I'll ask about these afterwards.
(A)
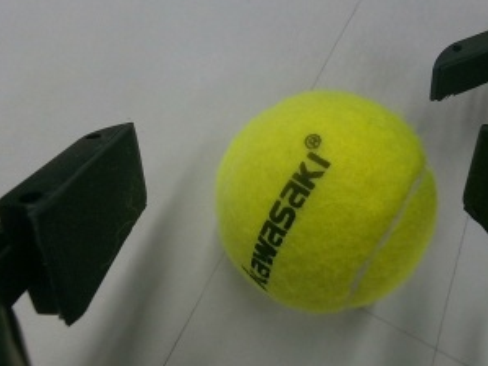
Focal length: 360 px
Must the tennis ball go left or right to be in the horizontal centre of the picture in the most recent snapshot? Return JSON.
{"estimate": "left"}
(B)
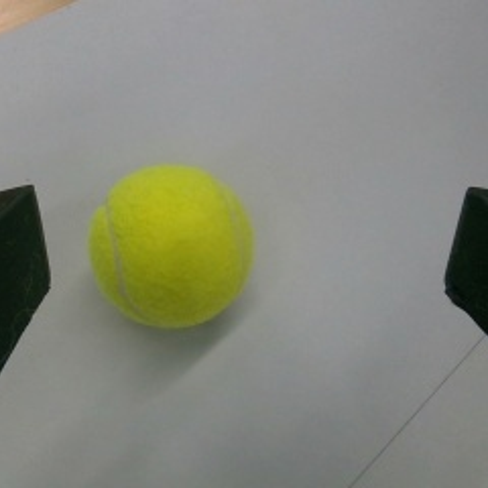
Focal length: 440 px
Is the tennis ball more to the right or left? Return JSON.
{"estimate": "left"}
